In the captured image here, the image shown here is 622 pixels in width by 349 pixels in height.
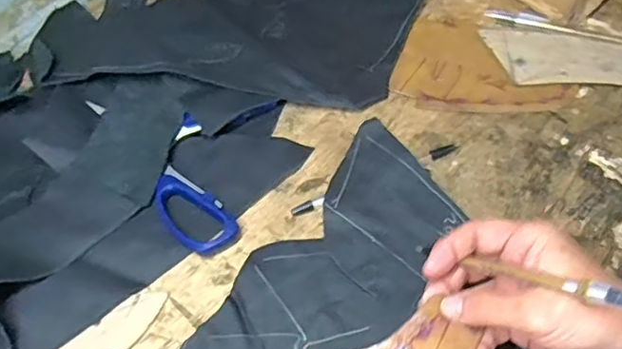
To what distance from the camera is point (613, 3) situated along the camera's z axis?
52.3 centimetres

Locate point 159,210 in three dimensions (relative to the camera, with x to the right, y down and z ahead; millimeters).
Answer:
(-109, 28, 445)

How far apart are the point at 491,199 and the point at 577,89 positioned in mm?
137

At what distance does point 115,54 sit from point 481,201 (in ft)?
1.07

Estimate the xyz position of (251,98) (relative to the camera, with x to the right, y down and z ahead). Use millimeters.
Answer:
(-45, -60, 492)

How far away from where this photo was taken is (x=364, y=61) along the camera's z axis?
51.1 centimetres

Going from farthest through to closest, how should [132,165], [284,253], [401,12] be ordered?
[401,12], [132,165], [284,253]

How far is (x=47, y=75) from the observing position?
0.53 meters

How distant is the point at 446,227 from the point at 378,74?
0.536ft

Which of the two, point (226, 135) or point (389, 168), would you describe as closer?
point (389, 168)

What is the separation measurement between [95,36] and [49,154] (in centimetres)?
12.9

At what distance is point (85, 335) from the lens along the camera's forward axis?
40.0 centimetres

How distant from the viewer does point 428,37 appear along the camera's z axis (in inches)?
20.65

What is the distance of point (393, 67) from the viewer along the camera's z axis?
50.6 cm

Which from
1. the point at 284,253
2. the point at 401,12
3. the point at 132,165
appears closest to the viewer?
the point at 284,253

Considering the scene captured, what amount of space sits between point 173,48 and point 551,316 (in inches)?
15.00

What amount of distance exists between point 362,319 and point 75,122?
0.931 feet

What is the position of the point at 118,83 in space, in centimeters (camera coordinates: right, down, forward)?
(-15.5, -7.2, 51.5)

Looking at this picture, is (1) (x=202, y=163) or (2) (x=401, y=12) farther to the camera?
(2) (x=401, y=12)

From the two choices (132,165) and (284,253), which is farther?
(132,165)

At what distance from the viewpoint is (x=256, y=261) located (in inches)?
16.26

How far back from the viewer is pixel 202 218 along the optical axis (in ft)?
1.45

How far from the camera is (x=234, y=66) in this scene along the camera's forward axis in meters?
0.50
